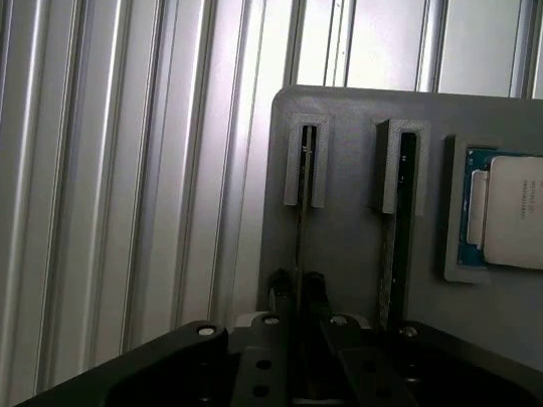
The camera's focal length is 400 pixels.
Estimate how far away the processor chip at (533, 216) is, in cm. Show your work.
Real span ≈ 4.2 cm
Edges: (532, 268), (536, 157)
Span in the image = √((536 - 532)² + (268 - 157)²) = 111 px
Depth = focal length × real span / span in the image = 400 × 4.2 / 111 = 15.1 cm
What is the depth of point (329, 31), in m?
0.176
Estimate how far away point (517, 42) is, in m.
0.171
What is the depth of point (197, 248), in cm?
18.0
